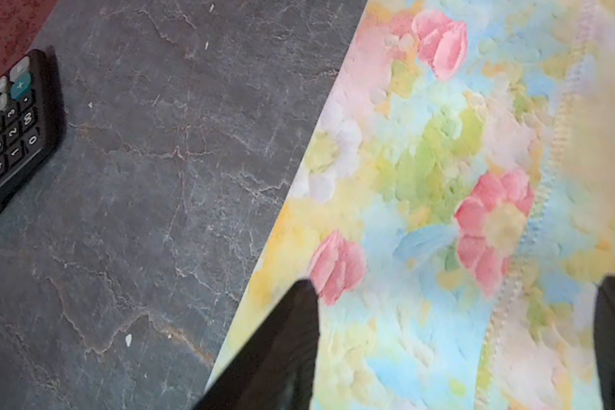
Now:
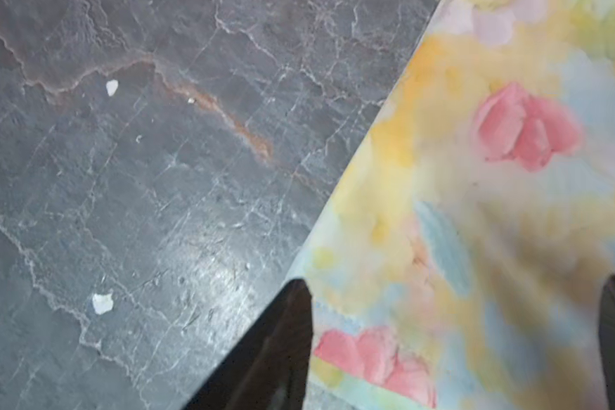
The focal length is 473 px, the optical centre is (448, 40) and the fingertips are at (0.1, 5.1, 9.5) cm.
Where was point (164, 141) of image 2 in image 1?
[159, 372]
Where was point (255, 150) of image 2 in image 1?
[207, 363]
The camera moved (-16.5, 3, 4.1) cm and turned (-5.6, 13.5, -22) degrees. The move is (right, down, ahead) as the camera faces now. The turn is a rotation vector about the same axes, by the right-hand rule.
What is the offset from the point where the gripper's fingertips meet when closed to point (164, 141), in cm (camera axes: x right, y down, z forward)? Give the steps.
In image 1: (159, 372)
Lens distortion: small
Corrected for the turn = (159, 372) rotated by (5.6, -13.5, 22) degrees = (-122, 201)
Parallax in x = -122 - 164 = -286 px
Pixels from centre = -122 - 448 = -570 px
Depth = (focal length * move right - pixels from centre * move ahead) / parallax = (473 * (-16.5) - (-570) * 4.1) / (-286) = (-7804.5 - (-2337)) / (-286) = -5467.5 / (-286) = 19.1 cm
Right of the camera: about -11.5 cm
Down from the camera: about 3.8 cm
From the fingertips = (right, down, depth) - fingertips = (-11.5, 3.8, 19.1) - (0.1, 5.1, 9.5) = (-11.6, -1.3, 9.6) cm
Is that point where the fingertips would close? no
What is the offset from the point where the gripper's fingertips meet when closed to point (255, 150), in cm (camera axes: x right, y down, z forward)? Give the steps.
In image 1: (207, 363)
Lens distortion: small
Corrected for the turn = (207, 363) rotated by (5.6, -13.5, 22) degrees = (-53, 206)
Parallax in x = -53 - 255 = -308 px
Pixels from centre = -53 - 448 = -501 px
Depth = (focal length * move right - pixels from centre * move ahead) / parallax = (473 * (-16.5) - (-501) * 4.1) / (-308) = (-7804.5 - (-2054.1)) / (-308) = -5750.4 / (-308) = 18.7 cm
Right of the camera: about -7.6 cm
Down from the camera: about 4.0 cm
From the fingertips = (right, down, depth) - fingertips = (-7.6, 4.0, 18.7) - (0.1, 5.1, 9.5) = (-7.7, -1.1, 9.2) cm
Is that point where the fingertips would close? no
